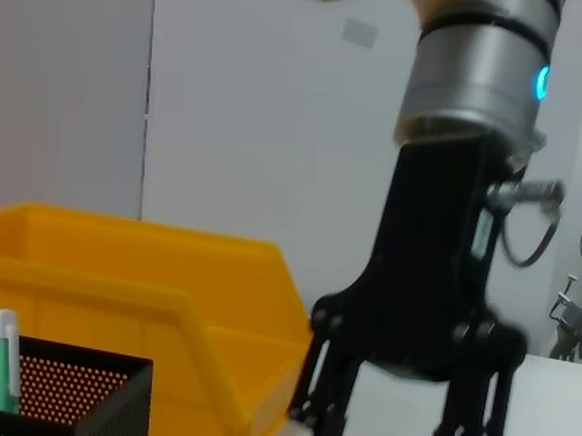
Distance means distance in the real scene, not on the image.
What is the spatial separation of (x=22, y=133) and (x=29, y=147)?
0.014m

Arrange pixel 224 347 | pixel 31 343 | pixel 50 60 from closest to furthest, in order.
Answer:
pixel 31 343 → pixel 224 347 → pixel 50 60

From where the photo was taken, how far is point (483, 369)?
1.188 feet

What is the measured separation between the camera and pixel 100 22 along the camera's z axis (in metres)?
0.765

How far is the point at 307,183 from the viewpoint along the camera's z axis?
86.0 centimetres

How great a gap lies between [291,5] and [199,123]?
14.2 centimetres

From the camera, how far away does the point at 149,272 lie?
587 millimetres

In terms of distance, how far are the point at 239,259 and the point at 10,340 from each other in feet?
0.702

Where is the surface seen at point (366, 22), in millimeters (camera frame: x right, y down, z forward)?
(69, -179, 828)

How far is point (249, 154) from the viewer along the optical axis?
0.866 meters

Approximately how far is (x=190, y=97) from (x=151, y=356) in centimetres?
45.4

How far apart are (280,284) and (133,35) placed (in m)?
0.364

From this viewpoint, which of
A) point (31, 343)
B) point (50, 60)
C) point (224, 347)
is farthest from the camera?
point (50, 60)

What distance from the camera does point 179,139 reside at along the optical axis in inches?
34.49

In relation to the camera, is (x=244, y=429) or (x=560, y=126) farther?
(x=560, y=126)

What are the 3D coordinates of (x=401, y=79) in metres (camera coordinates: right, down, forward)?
(0.102, -0.127, 0.829)

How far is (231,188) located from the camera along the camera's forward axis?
874mm

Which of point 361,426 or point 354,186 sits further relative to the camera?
point 354,186

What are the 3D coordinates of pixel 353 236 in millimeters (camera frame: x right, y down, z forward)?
(60, 18, 859)

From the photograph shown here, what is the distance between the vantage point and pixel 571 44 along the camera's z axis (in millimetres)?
797

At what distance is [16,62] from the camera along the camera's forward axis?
65.3 cm

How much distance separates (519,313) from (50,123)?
1.501 ft

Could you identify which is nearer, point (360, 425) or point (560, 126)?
point (360, 425)
